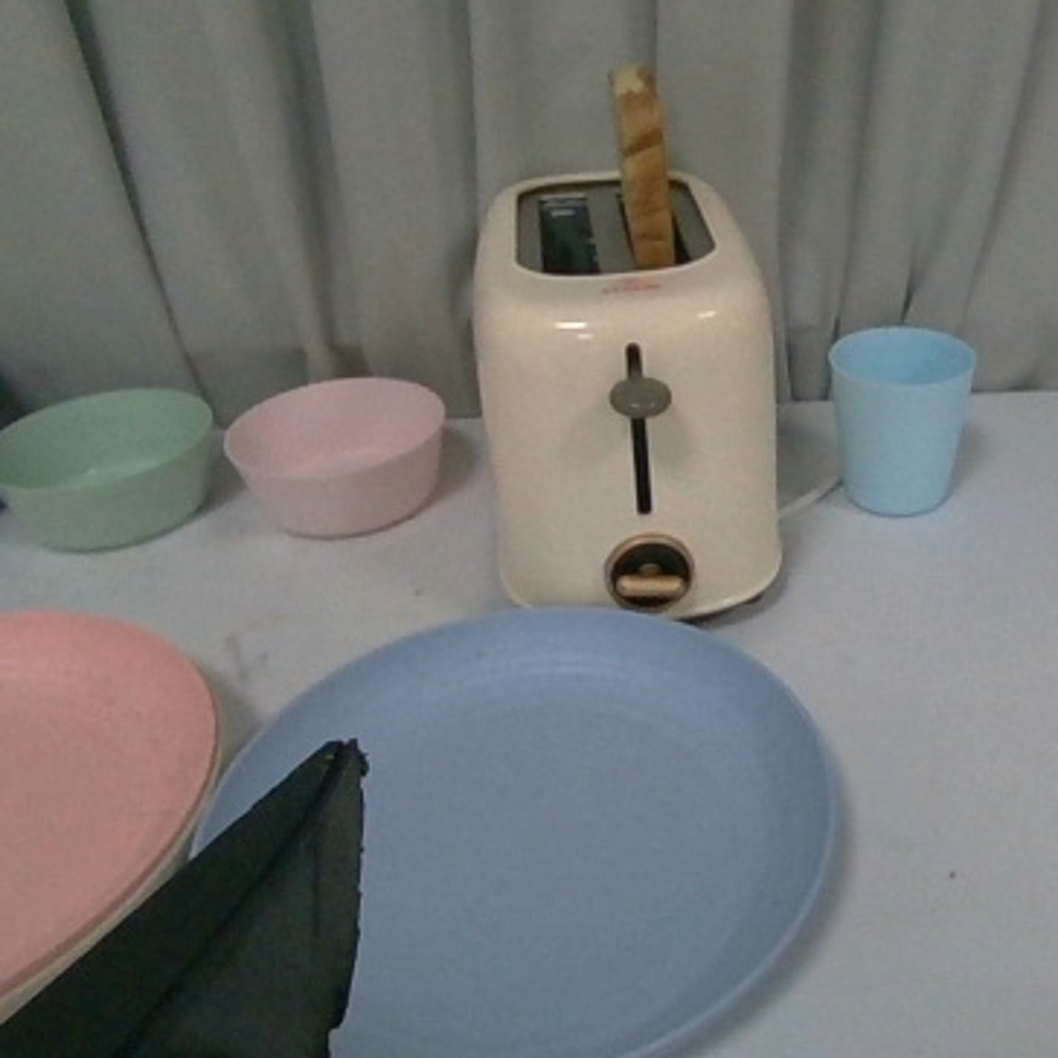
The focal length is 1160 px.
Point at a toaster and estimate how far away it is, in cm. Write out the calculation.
Position in the image: (626, 373)
Opposite edges: (484, 404), (774, 388)
Size in the image = √((774 − 484)² + (404 − 388)²) = 290 px
Physical size ≈ 12.7 cm
Distance = focal length × physical size ÷ size in the image = 1160 × 12.7 ÷ 290 = 50.8 cm
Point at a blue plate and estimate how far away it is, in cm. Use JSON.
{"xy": [600, 800], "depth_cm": 44.9}
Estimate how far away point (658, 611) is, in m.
0.524
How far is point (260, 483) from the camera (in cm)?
60.9
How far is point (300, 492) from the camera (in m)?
0.606
